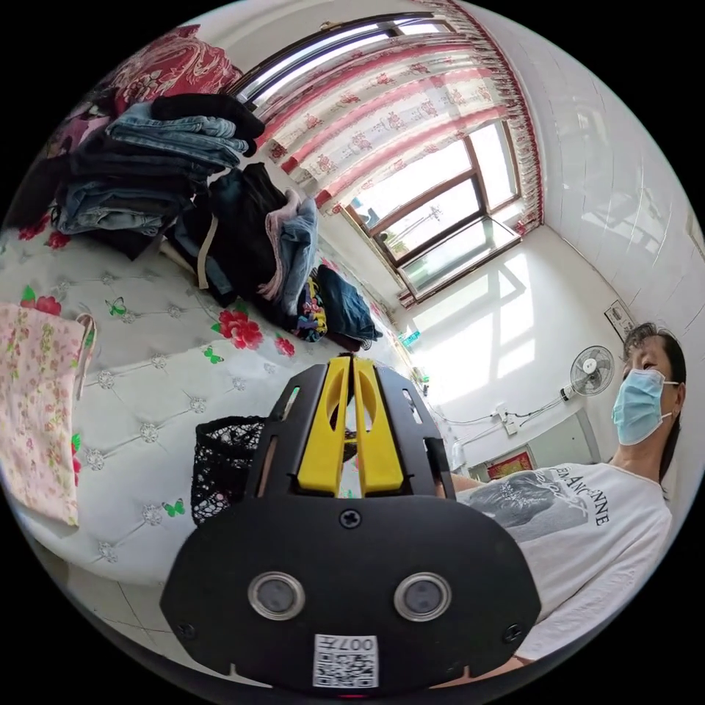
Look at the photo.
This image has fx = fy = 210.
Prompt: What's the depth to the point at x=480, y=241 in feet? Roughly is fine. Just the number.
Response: 8

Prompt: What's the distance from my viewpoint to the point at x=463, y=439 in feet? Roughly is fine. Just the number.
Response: 7

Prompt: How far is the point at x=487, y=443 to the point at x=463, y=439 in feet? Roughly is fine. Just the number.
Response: 1

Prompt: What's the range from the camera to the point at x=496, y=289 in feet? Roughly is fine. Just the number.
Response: 8

